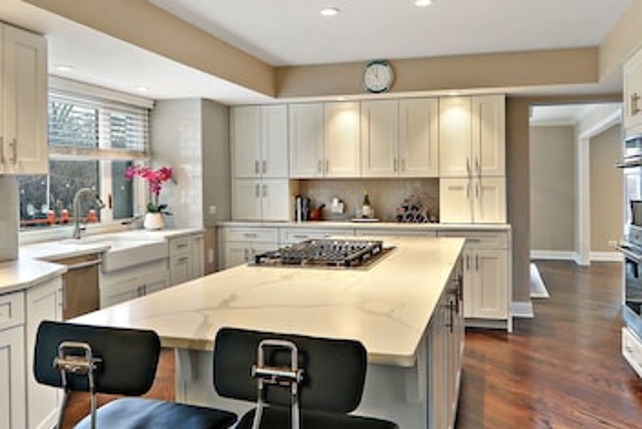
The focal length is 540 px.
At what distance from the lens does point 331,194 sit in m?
5.97

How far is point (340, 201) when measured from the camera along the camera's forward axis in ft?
19.3

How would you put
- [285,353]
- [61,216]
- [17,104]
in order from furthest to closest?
[61,216]
[17,104]
[285,353]

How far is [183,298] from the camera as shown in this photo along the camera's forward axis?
2.06 m

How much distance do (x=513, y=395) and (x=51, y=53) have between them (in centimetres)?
363

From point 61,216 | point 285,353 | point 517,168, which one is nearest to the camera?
point 285,353

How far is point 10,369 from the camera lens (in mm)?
2587

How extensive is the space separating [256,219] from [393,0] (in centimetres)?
306

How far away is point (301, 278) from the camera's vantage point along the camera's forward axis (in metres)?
2.43

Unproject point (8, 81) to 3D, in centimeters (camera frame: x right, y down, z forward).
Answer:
(-164, -71, 288)

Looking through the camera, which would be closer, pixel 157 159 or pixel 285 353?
pixel 285 353

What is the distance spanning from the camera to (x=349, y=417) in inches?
66.7

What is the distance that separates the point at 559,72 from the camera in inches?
180

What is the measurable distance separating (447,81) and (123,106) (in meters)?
3.05

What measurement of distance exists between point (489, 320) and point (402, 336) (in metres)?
3.72

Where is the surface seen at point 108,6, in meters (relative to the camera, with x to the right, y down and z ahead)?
(-1.20, -1.19, 3.03)

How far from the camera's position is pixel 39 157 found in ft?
10.3

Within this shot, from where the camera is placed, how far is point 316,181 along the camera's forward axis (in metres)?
6.00

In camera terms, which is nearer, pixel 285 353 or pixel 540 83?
pixel 285 353

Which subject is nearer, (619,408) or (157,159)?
(619,408)

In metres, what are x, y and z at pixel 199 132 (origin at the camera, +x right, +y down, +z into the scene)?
(-1.18, -0.82, 5.28)

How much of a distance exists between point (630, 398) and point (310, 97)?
3693 millimetres

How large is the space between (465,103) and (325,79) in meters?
1.40
